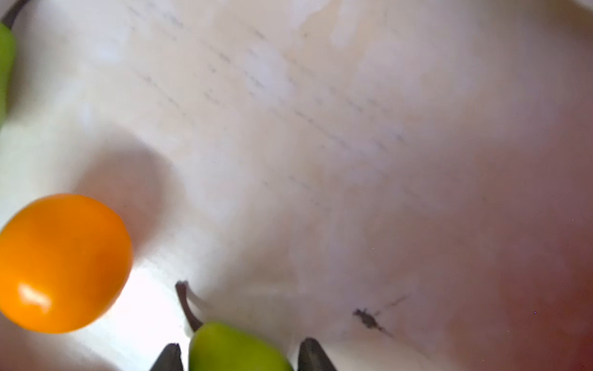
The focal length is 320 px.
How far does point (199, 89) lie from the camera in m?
0.087

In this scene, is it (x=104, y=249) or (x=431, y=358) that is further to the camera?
(x=431, y=358)

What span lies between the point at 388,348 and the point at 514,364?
38 mm

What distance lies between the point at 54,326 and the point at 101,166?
42 mm

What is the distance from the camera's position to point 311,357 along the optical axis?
0.086 meters

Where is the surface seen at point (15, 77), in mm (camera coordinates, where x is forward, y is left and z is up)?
(80, 82, 30)

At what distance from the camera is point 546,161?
0.335ft

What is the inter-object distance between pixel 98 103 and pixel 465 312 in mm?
124

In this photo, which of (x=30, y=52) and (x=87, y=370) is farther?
(x=87, y=370)

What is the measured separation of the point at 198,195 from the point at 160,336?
0.047m

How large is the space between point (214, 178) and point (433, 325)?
8.0 cm

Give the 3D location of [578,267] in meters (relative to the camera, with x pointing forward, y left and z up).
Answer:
(0.109, -0.079, -0.022)

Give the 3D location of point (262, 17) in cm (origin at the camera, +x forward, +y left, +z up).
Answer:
(8.6, 1.0, 4.3)

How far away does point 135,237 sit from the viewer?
9.3 centimetres

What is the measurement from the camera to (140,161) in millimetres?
89

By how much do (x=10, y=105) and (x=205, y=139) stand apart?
5.9 cm

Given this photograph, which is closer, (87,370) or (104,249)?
(104,249)

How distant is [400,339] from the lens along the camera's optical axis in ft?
0.356

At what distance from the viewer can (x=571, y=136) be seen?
0.101 m

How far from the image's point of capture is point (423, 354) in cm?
11.0

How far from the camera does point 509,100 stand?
98mm
